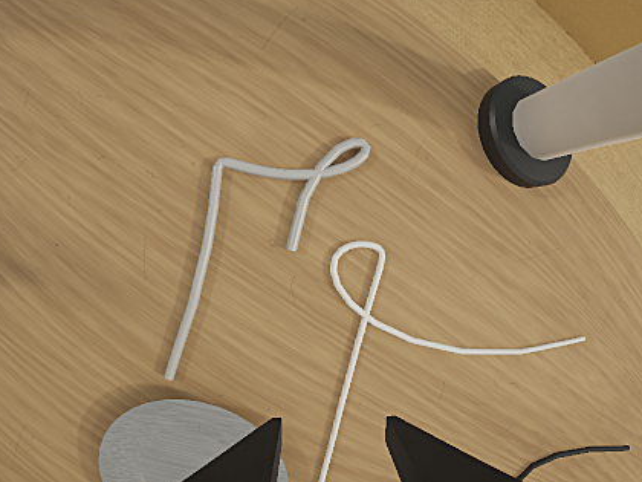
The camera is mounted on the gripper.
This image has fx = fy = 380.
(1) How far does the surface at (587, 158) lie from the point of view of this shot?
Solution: 52.0 in
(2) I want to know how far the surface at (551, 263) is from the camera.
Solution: 11.0 in
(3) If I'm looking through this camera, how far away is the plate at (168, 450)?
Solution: 9.0 in
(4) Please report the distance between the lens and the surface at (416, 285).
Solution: 10.2 in
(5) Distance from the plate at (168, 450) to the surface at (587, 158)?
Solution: 68.1 in
